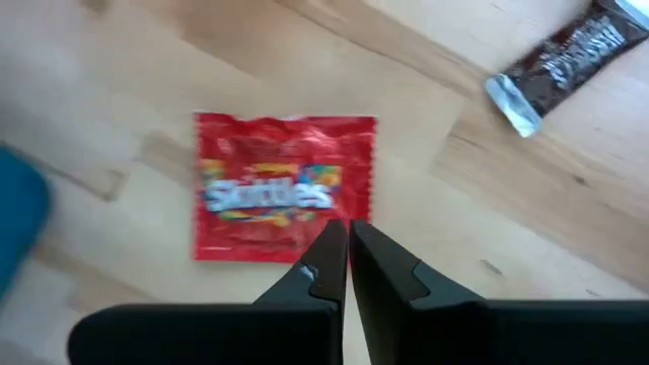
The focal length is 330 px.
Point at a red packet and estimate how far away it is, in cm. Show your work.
Location: (285, 178)
Edge pixels: (196, 186), (370, 190)
Size in pixels = √((370 − 196)² + (190 − 186)²) = 174 px
Physical size ≈ 8.5 cm
Distance from the camera = focal length × physical size ÷ size in pixels = 330 × 8.5 ÷ 174 = 16.1 cm
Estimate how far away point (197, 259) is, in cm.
16.3
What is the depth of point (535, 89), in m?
0.151
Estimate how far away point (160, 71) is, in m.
0.160
